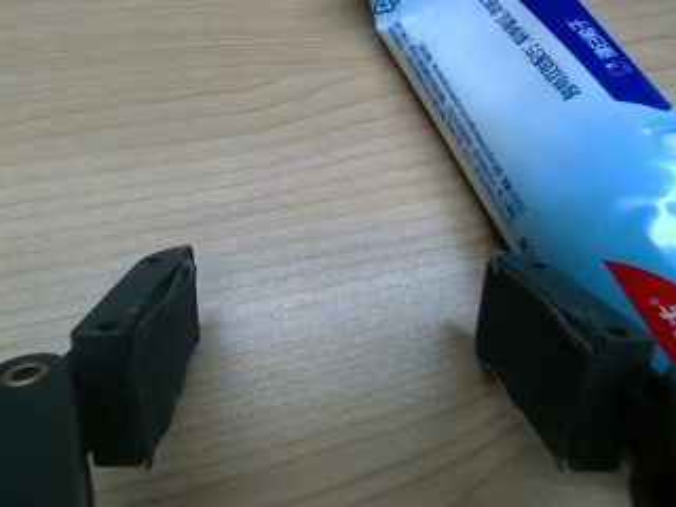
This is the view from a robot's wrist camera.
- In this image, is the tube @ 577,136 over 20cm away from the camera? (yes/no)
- No.
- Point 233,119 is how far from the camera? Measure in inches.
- Around 5.4in.
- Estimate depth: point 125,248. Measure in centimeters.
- Around 11.3cm.
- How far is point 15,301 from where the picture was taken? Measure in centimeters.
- Around 10.3cm.
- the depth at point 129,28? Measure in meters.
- Around 0.156m.
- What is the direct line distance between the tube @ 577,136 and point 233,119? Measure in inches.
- Around 3.6in.
